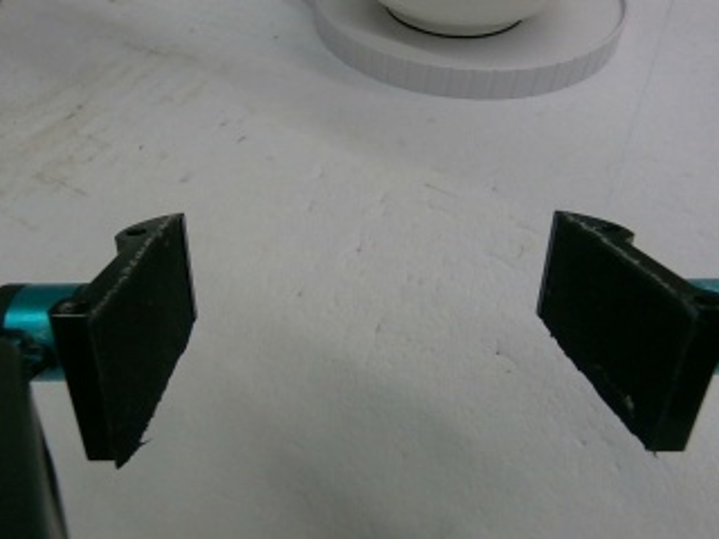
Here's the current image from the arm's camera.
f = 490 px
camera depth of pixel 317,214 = 18 centimeters
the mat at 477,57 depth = 23 centimeters
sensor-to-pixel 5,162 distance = 20 centimeters
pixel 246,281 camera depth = 16 centimeters
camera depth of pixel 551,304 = 11 centimeters
